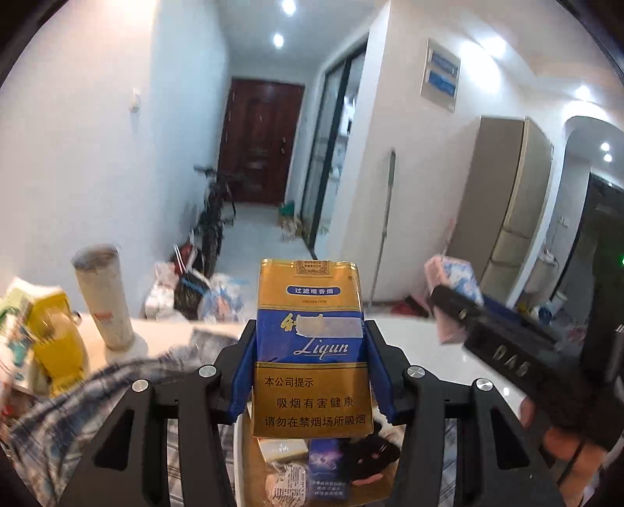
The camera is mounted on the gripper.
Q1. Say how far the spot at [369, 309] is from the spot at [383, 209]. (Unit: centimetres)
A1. 74.6

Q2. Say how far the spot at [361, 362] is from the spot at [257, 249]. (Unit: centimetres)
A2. 250.5

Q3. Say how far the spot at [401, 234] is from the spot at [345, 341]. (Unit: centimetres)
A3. 164.8

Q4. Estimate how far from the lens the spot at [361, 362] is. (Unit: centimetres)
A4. 9.7

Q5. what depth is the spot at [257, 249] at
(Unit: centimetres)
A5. 252.3

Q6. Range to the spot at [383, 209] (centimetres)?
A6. 148.9

